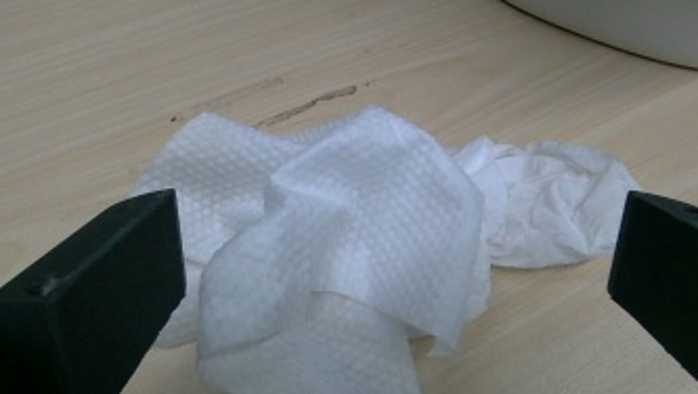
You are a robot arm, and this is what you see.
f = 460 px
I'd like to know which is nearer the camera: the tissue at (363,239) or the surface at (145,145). The tissue at (363,239).
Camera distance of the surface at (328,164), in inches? 5.7 inches.
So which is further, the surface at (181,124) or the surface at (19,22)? The surface at (19,22).
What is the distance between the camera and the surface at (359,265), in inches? 5.9 inches.
